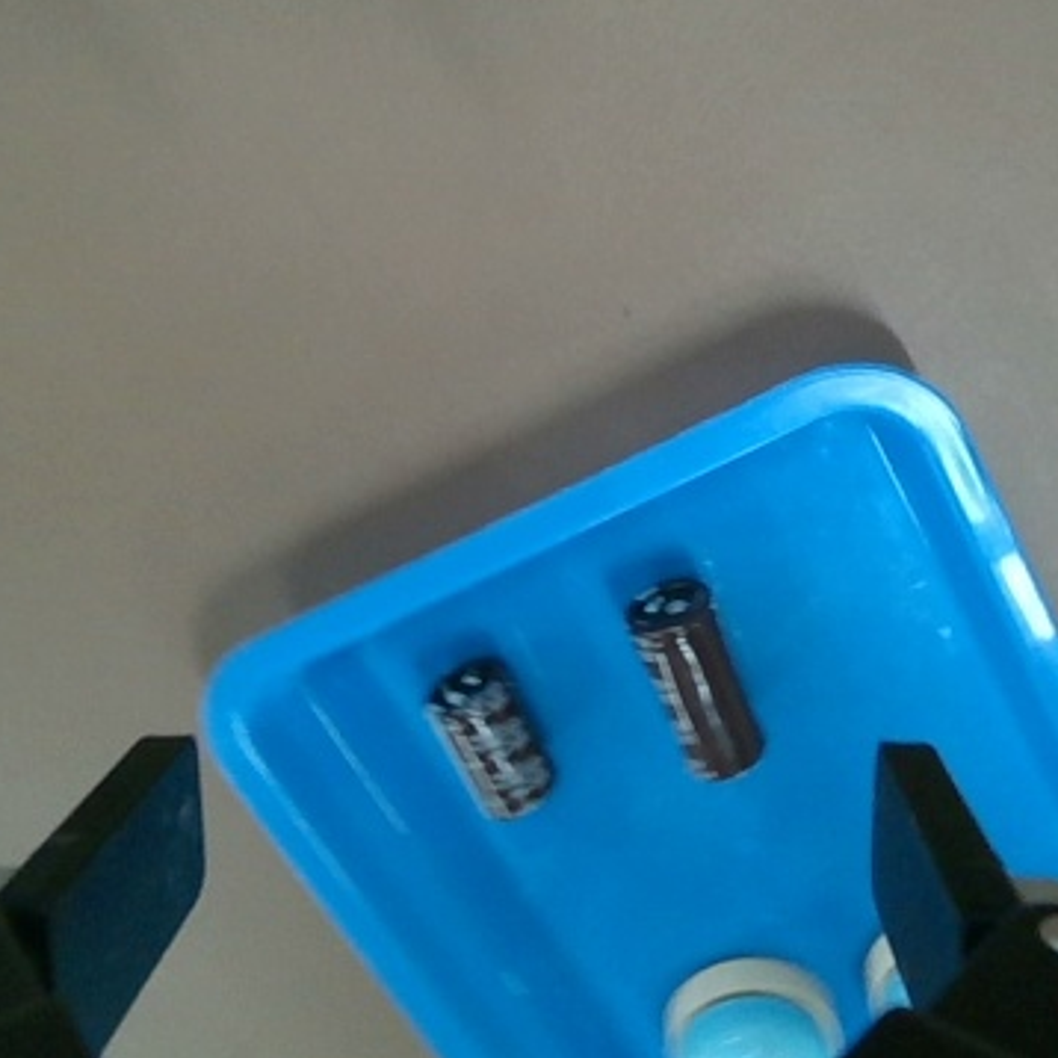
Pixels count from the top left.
**Question:** I need the width of the capacitor at x=675, y=630. (Unit: centimeters)
**Answer:** 2.4 cm.

**Question:** At what distance from the camera does the capacitor at x=675, y=630 appear (centimeters)?
**Answer:** 35.9 cm.

**Question:** What is the length of the capacitor at x=675, y=630 at its widest or tallest, whichever is longer (centimeters)?
**Answer:** 6.7 cm.

